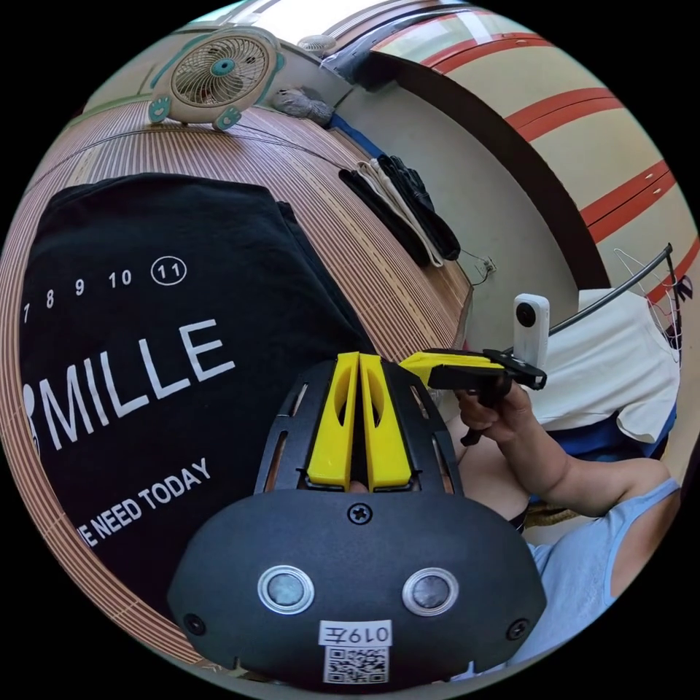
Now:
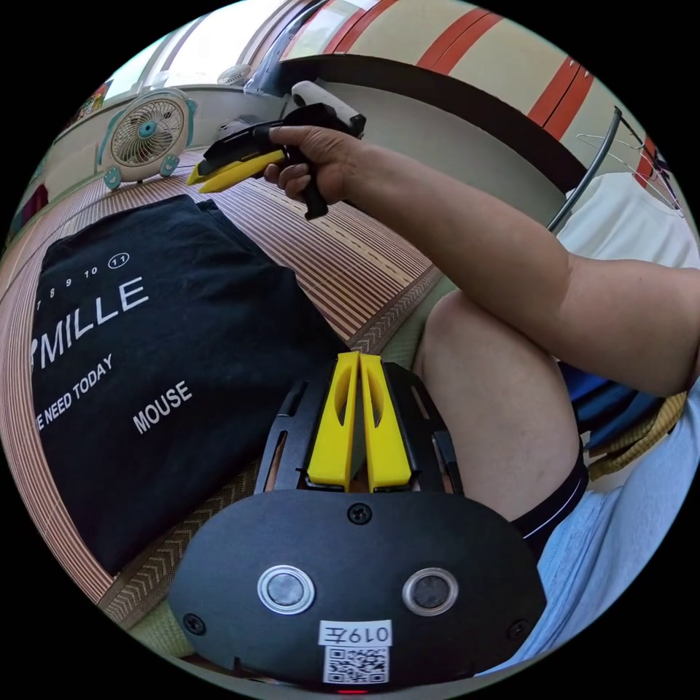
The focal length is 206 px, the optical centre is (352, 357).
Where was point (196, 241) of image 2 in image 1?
[288, 283]
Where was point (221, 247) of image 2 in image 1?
[321, 307]
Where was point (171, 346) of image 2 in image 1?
hidden
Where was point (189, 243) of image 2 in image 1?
[279, 283]
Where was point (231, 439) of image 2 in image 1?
hidden
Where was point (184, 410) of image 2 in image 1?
hidden
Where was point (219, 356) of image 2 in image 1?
hidden
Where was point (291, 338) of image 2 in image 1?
hidden
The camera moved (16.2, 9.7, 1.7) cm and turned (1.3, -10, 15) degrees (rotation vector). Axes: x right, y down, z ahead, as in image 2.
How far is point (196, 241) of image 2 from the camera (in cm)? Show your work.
Match in image 1: (288, 283)
Lens distortion: too large to triangulate
Estimated depth ≈ 20.4 cm
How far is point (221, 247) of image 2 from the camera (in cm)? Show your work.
Match in image 1: (321, 307)
Lens distortion: too large to triangulate
Estimated depth ≈ 21.3 cm
